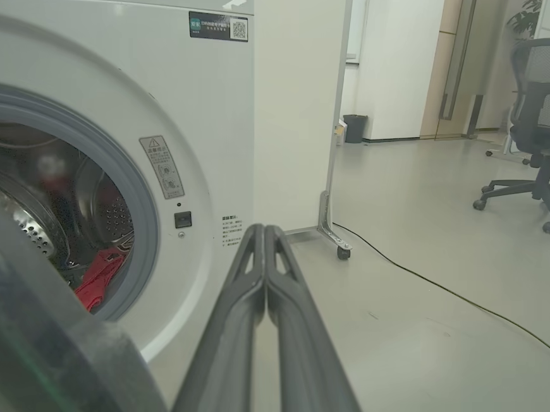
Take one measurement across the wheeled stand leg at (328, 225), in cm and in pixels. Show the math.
Real size ≈ 22.2 cm
Edge pixels: (319, 204), (343, 259)
Size in pixels = √((343 - 319)² + (259 - 204)²) = 60 px
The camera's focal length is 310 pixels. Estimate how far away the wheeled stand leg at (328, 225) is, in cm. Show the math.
Depth = focal length · real size / size in pixels = 310 · 22.2 / 60 = 114.7 cm
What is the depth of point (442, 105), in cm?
306.8
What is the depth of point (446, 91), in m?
3.010
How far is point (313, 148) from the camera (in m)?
1.072
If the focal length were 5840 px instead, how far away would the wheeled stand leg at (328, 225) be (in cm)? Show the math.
Depth = focal length · real size / size in pixels = 5840 · 22.2 / 60 = 2160.8 cm
